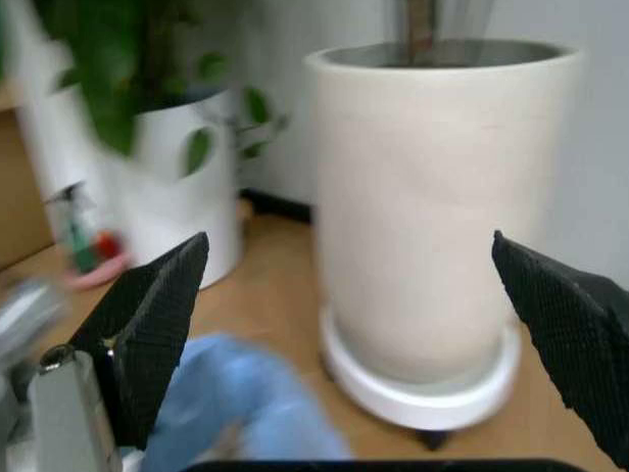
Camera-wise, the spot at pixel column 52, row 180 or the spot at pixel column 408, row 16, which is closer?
The spot at pixel column 408, row 16 is closer to the camera.
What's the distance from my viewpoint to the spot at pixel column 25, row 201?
Estimated at 1.166 m.
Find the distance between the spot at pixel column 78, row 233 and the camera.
Estimated at 1.076 m.
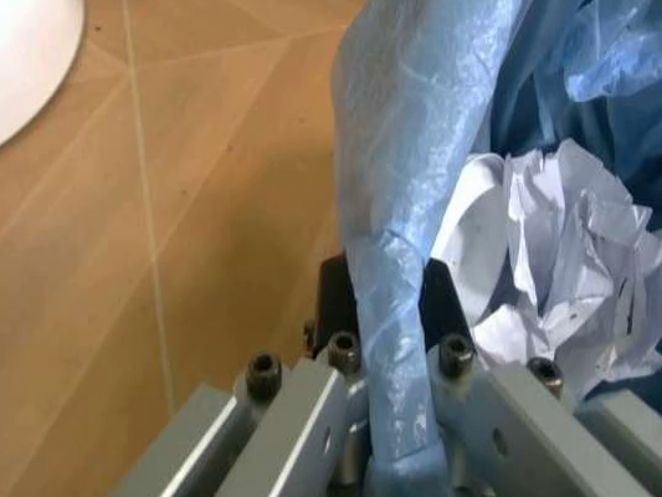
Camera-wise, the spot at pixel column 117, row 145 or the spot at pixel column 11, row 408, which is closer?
The spot at pixel column 11, row 408 is closer to the camera.
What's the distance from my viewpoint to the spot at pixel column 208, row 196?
Estimated at 0.440 m.
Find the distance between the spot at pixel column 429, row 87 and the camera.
Estimated at 0.103 m.
